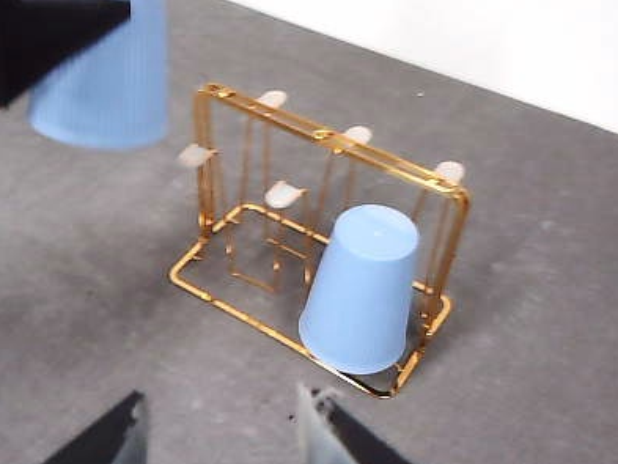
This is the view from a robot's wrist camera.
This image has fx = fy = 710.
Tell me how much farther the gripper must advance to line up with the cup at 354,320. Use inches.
13 inches.

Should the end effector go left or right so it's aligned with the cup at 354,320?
Right.

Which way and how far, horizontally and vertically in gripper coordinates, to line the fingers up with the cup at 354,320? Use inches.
3 inches to the right and 5 inches down.

